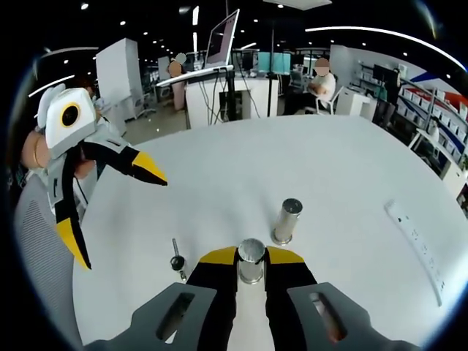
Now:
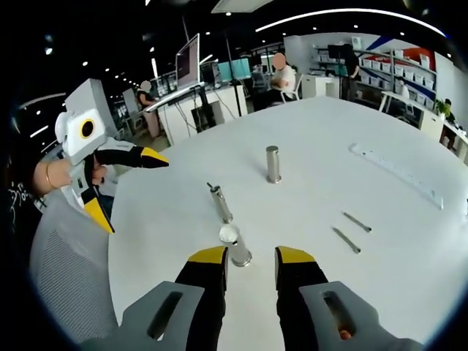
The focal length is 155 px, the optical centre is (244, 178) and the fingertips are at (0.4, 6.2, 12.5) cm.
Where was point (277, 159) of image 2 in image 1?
[294, 221]
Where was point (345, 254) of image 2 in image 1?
out of view
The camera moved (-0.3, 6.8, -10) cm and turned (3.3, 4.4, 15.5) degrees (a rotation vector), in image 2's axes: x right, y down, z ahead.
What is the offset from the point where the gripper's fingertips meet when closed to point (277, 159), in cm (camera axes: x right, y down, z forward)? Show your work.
In image 1: (294, 221)
Lens distortion: small
Without the rotation = (294, 221) rotated by (-3.3, -4.4, -15.5) degrees = (293, 216)
Shift in y = 216 - 159 = 57 px
Pixels from centre = 216 - 178 = 38 px
Depth = (focal length * move down - pixels from centre * move ahead) / shift = (155 * 6.8 - 38 * (-10)) / 57 = (1054 - (-380)) / 57 = 1434 / 57 = 25.2 cm
Right of the camera ~ 5.5 cm
Down from the camera ~ -3.3 cm
From the fingertips = (right, down, depth) - fingertips = (5.5, -3.3, 25.2) - (0.4, 6.2, 12.5) = (5.1, -9.5, 12.7) cm
Between the fingers? no
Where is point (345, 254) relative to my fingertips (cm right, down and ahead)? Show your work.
In image 1: out of view, so can't triangulate
Estimated depth ~ 14.5 cm
Right of the camera ~ 12.6 cm
Down from the camera ~ 9.4 cm
From the fingertips = (right, down, depth) - fingertips = (12.6, 9.4, 14.5) - (0.4, 6.2, 12.5) = (12.2, 3.2, 2.0) cm
Between the fingers? no
